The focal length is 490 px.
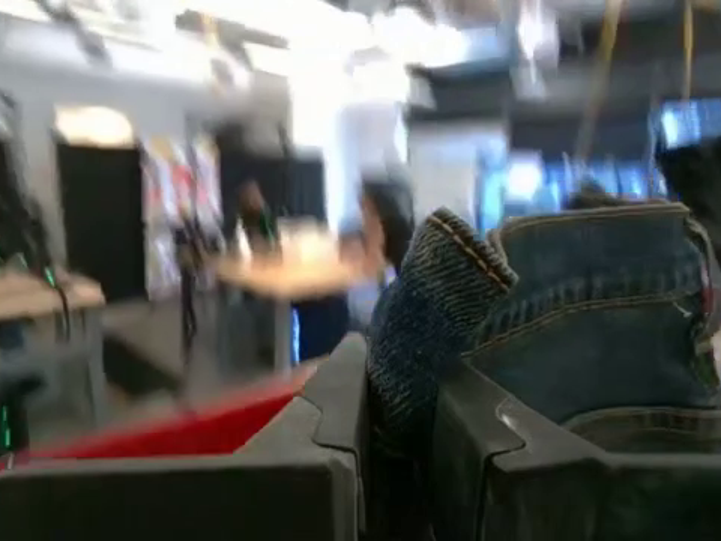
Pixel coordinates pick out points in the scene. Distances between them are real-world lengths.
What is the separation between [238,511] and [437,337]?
0.054 meters

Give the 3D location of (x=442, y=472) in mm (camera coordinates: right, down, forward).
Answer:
(14, 34, 83)

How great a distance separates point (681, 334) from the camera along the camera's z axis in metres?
0.126

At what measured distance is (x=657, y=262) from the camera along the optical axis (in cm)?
12.3

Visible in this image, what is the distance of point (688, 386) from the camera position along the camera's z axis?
0.127 m

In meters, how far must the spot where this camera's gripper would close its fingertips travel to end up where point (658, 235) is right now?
0.075

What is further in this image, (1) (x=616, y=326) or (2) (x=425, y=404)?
(1) (x=616, y=326)

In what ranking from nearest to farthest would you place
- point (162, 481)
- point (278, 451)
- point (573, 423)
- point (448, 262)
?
point (162, 481) < point (278, 451) < point (448, 262) < point (573, 423)

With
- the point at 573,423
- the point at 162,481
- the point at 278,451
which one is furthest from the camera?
the point at 573,423

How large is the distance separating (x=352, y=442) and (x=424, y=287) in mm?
31

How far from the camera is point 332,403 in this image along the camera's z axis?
0.235 ft

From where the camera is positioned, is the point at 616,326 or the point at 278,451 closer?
the point at 278,451

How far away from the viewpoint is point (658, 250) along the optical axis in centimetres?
12.3

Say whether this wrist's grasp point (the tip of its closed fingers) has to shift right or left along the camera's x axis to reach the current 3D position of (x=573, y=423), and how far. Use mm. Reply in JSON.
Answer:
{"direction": "right", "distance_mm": 45}

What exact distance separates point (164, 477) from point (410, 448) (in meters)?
0.056

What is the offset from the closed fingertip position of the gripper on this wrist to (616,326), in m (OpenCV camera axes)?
(0.056, -0.006, 0.010)

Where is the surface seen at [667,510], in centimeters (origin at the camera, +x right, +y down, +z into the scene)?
(2.2, 1.8, 3.6)

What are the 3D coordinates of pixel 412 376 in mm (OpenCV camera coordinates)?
(9, 18, 83)

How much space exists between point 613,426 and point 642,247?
1.78 inches

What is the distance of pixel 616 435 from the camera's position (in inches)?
4.87

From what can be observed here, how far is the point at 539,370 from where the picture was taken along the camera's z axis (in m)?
0.114

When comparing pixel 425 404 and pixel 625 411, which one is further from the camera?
pixel 625 411

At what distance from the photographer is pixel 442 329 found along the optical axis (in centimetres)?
8.3

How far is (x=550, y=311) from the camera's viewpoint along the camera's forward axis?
112 mm
